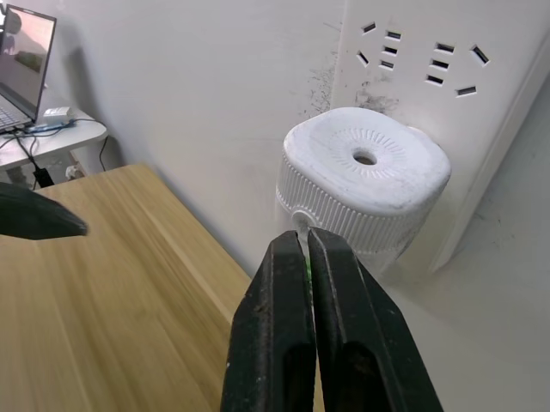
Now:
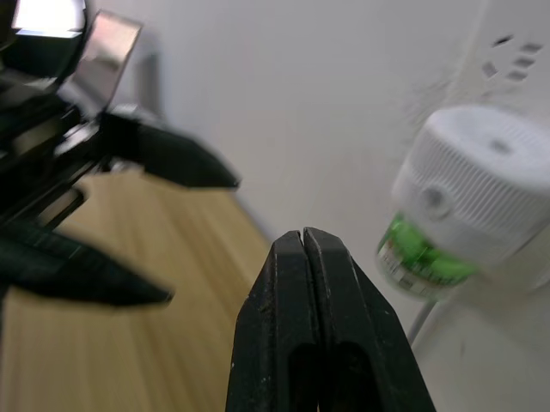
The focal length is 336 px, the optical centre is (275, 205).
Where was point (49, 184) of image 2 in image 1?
out of view
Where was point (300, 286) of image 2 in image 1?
on the gripper
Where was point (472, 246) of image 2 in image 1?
hidden
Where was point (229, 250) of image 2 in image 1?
[177, 253]
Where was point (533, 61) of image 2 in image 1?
[396, 49]
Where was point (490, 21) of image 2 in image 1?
[353, 5]
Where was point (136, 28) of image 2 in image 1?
[49, 21]
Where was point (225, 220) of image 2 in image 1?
[171, 221]
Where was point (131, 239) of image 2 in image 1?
[72, 259]
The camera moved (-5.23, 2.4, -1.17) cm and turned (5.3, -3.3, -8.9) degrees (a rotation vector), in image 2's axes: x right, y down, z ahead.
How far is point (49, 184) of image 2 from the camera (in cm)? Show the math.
Match in image 1: out of view, so can't triangulate
Depth ≈ 14.9 cm
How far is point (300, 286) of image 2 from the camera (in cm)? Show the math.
Match in image 1: it moves with the camera, so can't triangulate
Depth ≈ 6.9 cm
